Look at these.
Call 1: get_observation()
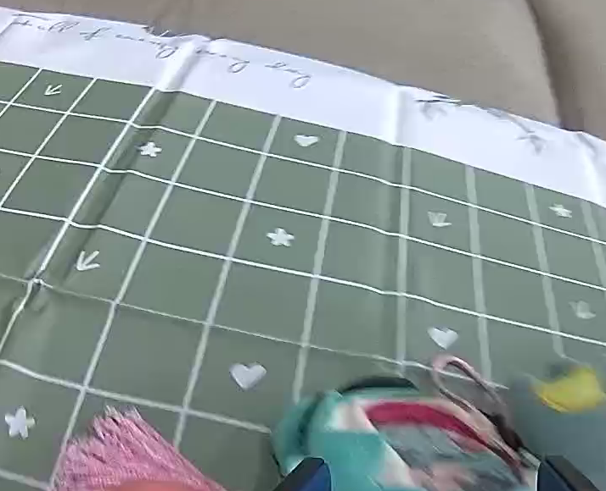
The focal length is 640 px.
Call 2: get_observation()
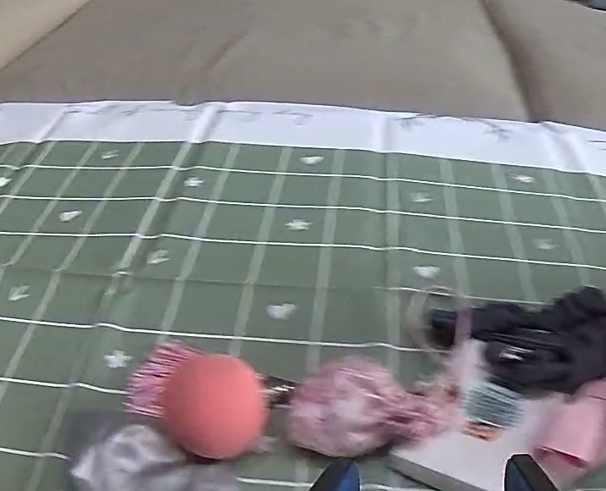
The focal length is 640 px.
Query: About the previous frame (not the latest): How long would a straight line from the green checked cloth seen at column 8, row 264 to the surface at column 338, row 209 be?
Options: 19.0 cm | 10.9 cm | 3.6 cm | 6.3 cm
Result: 19.0 cm
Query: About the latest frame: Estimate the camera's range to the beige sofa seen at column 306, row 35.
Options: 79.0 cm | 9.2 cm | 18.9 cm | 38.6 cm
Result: 79.0 cm
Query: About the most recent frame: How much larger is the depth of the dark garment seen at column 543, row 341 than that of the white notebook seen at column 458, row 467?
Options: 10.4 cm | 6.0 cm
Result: 6.0 cm
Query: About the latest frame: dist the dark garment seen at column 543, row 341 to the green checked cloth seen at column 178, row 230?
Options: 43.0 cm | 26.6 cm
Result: 26.6 cm
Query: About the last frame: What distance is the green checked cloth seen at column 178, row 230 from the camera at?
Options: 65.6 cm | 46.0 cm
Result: 46.0 cm
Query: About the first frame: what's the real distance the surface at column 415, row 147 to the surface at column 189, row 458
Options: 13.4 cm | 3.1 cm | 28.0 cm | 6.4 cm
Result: 28.0 cm
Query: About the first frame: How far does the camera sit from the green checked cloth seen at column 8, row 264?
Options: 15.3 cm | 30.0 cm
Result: 30.0 cm
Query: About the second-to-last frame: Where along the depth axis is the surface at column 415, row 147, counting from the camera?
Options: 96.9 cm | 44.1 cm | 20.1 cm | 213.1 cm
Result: 44.1 cm
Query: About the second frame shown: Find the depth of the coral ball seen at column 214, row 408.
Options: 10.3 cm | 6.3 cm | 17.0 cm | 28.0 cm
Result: 28.0 cm
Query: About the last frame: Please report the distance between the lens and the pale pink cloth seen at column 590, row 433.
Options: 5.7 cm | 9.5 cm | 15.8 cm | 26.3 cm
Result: 26.3 cm
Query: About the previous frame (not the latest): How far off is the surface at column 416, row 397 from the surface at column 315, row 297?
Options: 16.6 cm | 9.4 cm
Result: 9.4 cm
